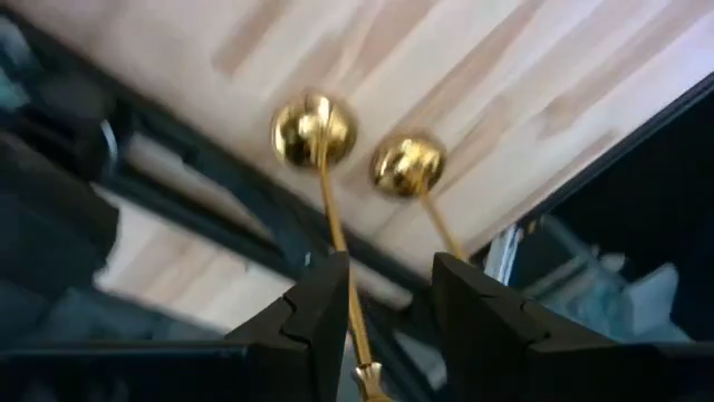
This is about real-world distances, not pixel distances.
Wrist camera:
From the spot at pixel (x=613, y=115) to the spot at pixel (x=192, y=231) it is 474 mm.
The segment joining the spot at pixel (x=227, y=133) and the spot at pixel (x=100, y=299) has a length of 193 mm.
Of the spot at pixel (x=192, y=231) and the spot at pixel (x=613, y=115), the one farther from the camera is the spot at pixel (x=613, y=115).
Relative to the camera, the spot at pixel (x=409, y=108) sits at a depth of 337 mm.
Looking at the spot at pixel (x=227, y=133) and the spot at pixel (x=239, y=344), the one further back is the spot at pixel (x=227, y=133).
